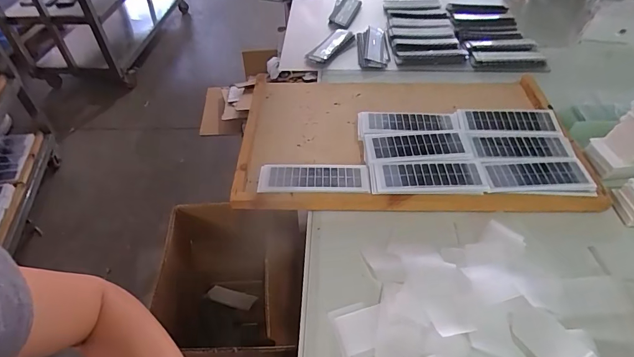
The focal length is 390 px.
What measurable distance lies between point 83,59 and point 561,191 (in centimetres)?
218.3

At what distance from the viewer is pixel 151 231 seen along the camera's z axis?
1529 millimetres

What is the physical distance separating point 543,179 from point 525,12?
0.722 meters

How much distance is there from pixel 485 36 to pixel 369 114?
1.420ft

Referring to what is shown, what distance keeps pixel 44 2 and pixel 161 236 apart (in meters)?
1.263

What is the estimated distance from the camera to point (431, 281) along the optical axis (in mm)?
438

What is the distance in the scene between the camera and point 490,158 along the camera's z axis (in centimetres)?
55.5

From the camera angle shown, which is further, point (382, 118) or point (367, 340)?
point (382, 118)

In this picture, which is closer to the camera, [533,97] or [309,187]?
[309,187]

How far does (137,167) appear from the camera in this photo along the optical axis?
1703 mm

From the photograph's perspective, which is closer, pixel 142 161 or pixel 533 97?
pixel 533 97

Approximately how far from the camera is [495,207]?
521mm

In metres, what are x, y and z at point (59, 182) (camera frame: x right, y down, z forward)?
(-1.134, 0.016, 1.706)

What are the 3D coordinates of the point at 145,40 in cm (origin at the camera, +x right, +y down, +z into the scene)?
(-105.9, -85.4, 239.8)

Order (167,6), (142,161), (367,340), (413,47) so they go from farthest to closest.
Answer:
(167,6) > (142,161) > (413,47) > (367,340)

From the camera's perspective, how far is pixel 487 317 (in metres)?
0.402

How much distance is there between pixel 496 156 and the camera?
56.1 centimetres

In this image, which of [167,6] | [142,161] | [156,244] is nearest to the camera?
[156,244]

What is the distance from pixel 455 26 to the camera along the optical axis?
89.4 centimetres

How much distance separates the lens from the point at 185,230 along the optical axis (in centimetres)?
83.5

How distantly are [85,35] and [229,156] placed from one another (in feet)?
3.295

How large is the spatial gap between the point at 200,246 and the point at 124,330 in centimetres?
51.3

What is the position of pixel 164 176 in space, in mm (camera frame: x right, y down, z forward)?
(-653, -8, 1660)
